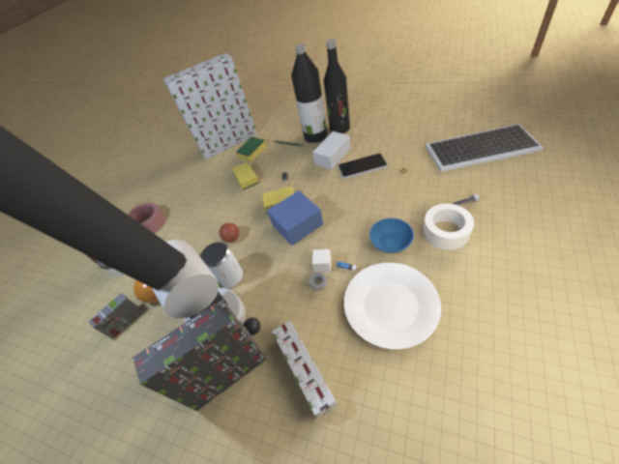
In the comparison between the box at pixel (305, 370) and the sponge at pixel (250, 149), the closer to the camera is the box.
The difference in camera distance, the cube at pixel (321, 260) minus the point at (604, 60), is -40.1 cm.
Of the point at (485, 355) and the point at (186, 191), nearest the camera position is the point at (485, 355).
